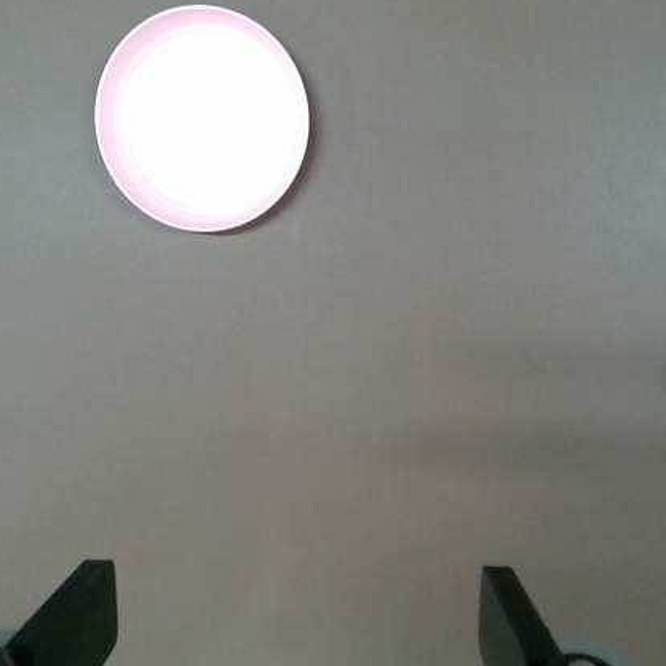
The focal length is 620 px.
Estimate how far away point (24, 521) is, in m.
0.670
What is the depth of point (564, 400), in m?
0.626
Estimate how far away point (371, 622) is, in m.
0.677
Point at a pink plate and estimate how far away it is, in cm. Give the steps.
Pixel: (200, 98)
Edge pixels: (123, 39), (280, 196)
Apparent size = sqrt((280 - 123)^2 + (196 - 39)^2) = 222 px
Actual size: about 19.8 cm
Depth = focal length * actual size / apparent size = 620 * 19.8 / 222 = 55.3 cm
